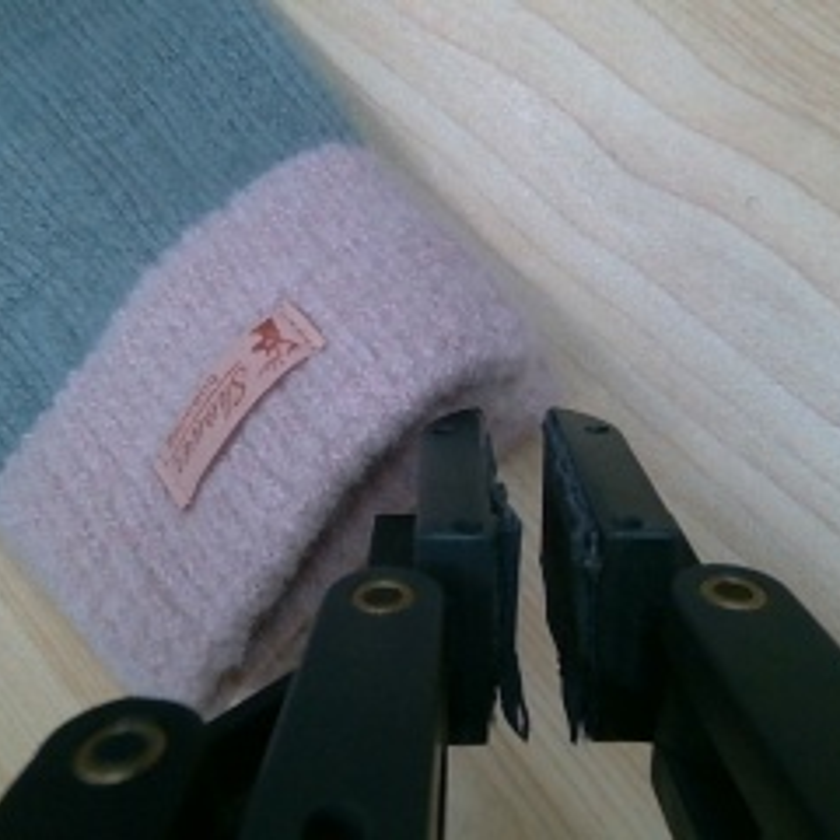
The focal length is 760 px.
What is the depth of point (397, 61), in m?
0.16
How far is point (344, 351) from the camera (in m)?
0.10
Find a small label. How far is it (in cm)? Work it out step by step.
Location: (285, 341)
Opposite edges: (163, 482), (303, 316)
Size in pixels = √((303 - 163)² + (482 - 316)²) = 217 px
True size ≈ 3.1 cm
Depth = focal length × true size / size in pixels = 760 × 3.1 / 217 = 10.9 cm
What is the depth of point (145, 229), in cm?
14.0
